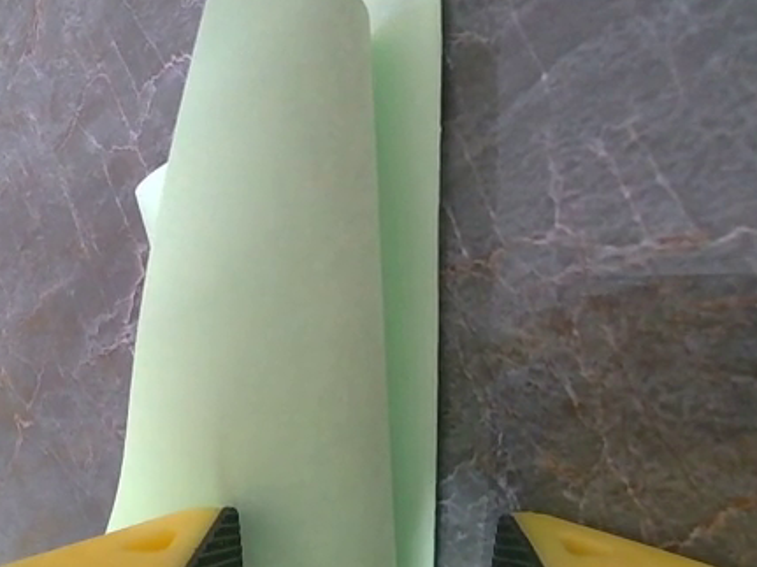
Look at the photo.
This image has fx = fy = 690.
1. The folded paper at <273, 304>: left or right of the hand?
Compared with the jaws, the folded paper at <273, 304> is off to the left.
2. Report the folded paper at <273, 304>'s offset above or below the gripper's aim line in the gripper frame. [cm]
The up/down move of the end effector in its own frame that lines it up with the folded paper at <273, 304> is 2.9 cm up.
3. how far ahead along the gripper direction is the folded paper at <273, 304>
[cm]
The forward offset of the folded paper at <273, 304> from the gripper's fingertips along the tool axis is 1.4 cm.
